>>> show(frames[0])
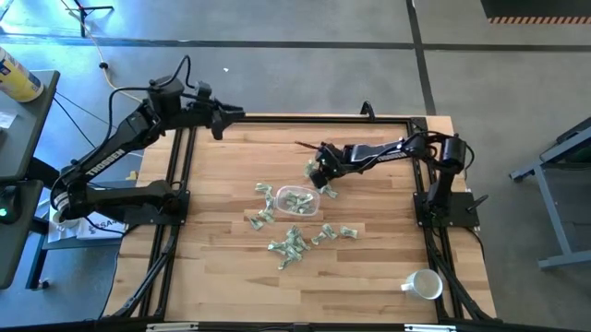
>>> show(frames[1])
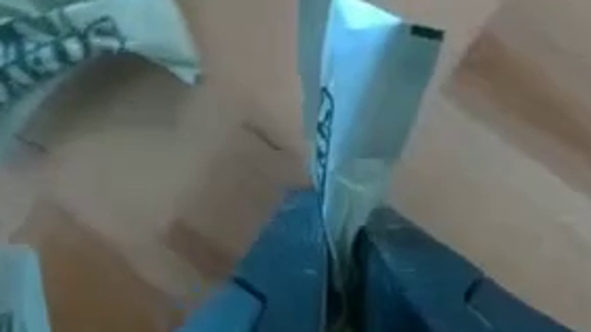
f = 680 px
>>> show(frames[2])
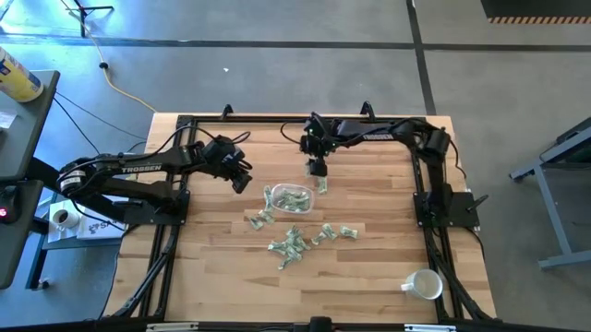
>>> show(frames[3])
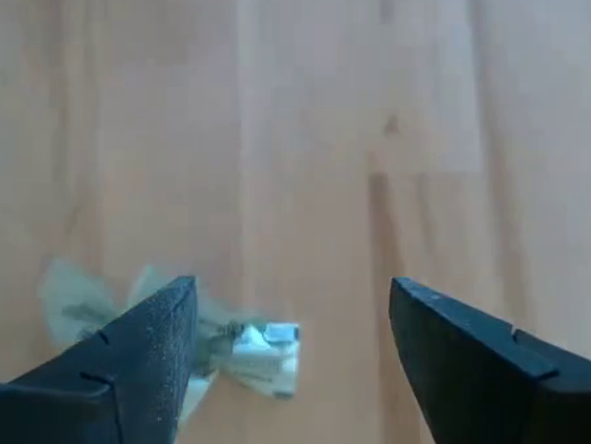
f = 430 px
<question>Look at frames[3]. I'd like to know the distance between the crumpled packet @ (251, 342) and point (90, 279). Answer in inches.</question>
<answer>approx 2.2 in</answer>
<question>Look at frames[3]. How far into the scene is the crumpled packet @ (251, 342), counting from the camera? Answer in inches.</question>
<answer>Its depth is about 5.0 in.</answer>
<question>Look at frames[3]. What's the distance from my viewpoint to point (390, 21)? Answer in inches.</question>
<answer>Depth: 6.4 in.</answer>
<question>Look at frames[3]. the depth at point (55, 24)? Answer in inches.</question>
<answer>Roughly 5.6 in.</answer>
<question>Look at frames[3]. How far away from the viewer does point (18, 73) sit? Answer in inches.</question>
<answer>I'd say 5.5 in.</answer>
